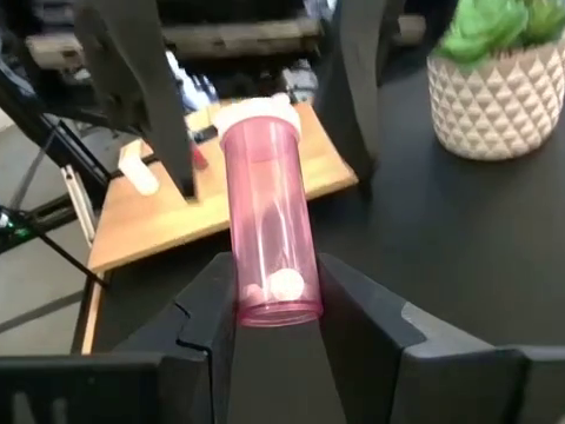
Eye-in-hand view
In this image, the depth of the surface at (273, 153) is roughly 11.0 centimeters.
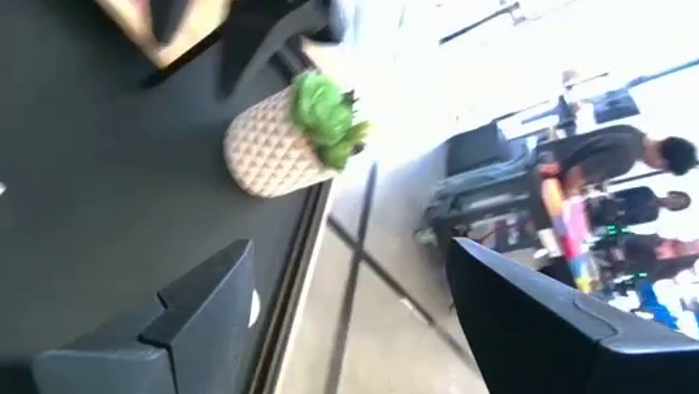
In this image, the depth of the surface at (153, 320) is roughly 6.4 centimeters.
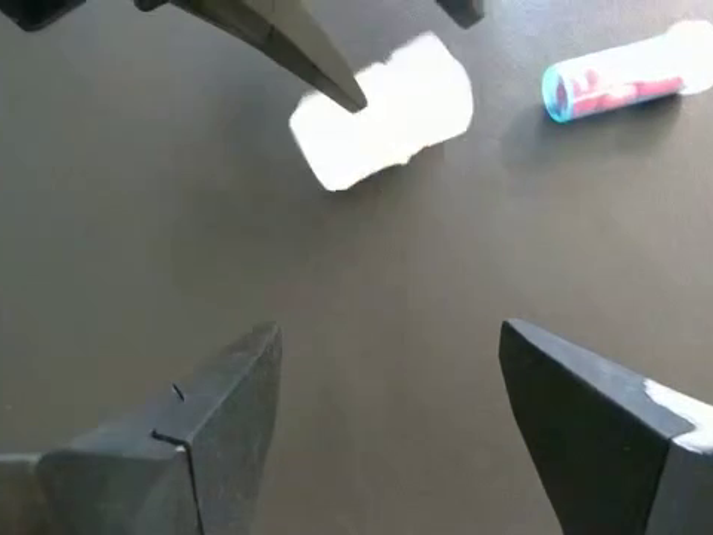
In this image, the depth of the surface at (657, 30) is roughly 21.8 centimeters.
